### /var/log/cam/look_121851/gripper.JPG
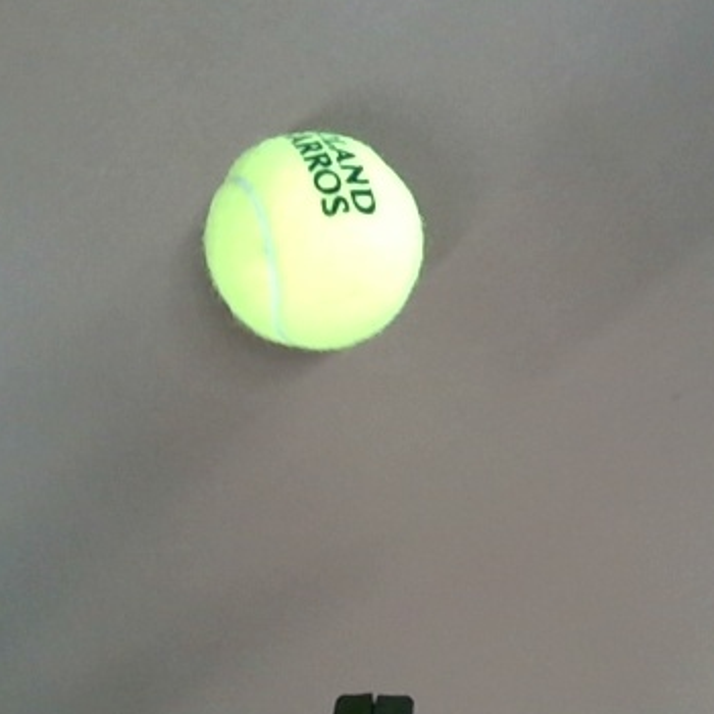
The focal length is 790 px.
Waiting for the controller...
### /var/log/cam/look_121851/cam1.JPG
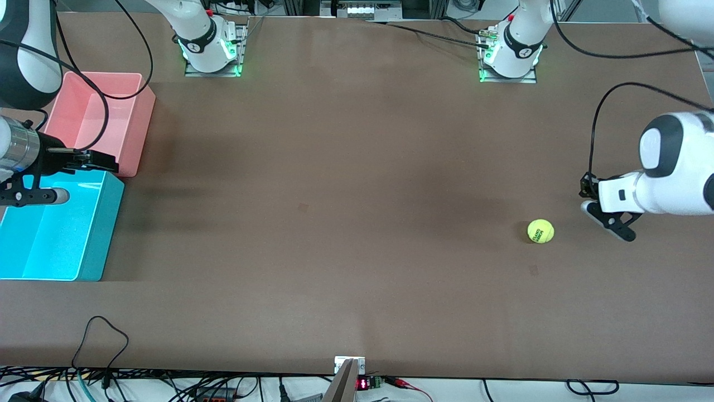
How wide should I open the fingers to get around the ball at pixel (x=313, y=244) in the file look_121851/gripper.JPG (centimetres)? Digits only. 6.6
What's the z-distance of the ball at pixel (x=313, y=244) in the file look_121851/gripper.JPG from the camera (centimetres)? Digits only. 22.7
